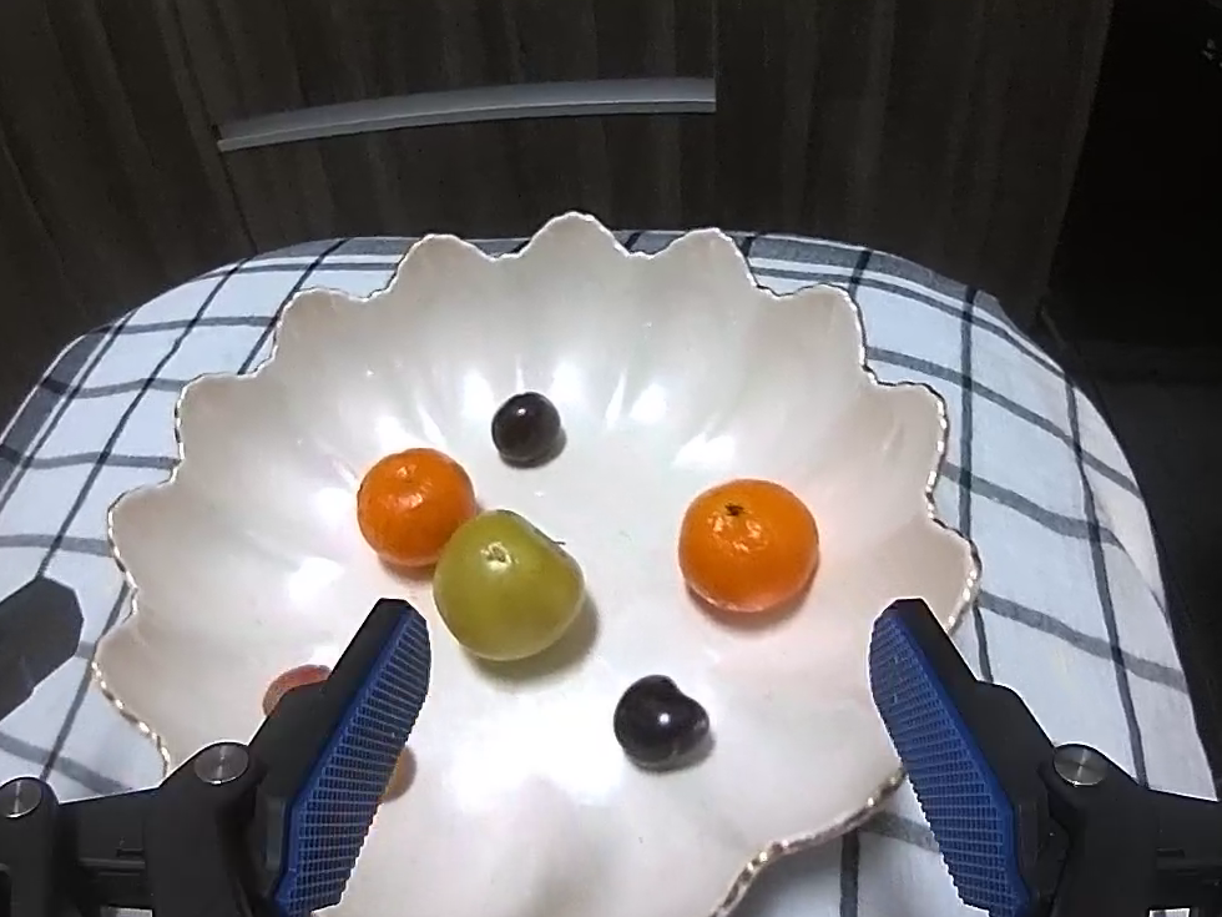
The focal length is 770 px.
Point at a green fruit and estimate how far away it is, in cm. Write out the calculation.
Position in the image: (510, 589)
Opposite edges: (445, 545), (561, 635)
Size in pixels = sqrt((561 - 445)^2 + (635 - 545)^2) = 147 px
True size ≈ 4.5 cm
Distance from the camera = focal length * true size / size in pixels = 770 * 4.5 / 147 = 23.6 cm
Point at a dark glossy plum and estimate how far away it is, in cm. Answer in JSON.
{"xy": [662, 725], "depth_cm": 20.7}
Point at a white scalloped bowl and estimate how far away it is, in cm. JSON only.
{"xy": [683, 376], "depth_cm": 31.4}
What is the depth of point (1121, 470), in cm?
29.6
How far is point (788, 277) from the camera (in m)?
0.39
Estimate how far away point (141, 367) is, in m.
0.37
